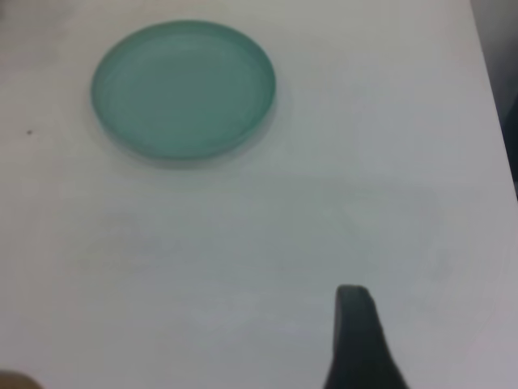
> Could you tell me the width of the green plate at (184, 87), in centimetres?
about 20.2 centimetres
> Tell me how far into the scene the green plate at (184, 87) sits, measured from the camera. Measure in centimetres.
about 56.0 centimetres
